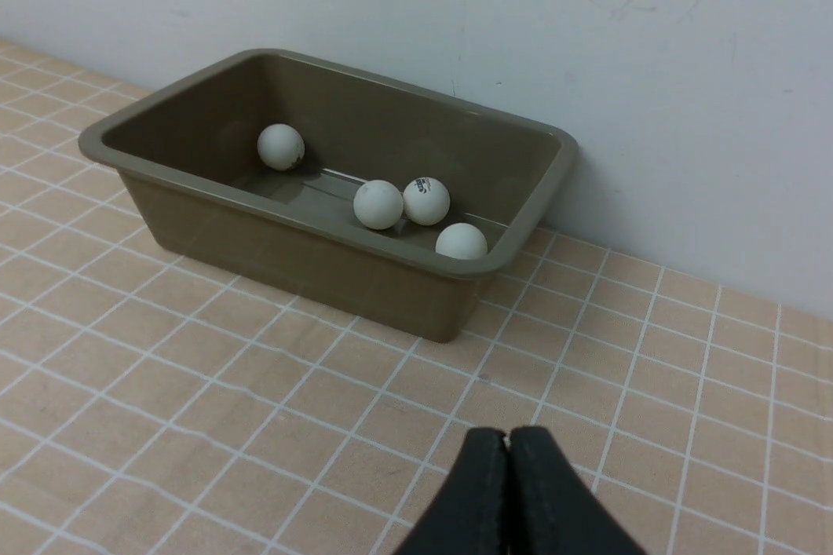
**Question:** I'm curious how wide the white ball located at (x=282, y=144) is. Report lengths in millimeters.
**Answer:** Approx. 39 mm.

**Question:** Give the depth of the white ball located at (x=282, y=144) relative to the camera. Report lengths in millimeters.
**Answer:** Approx. 614 mm.

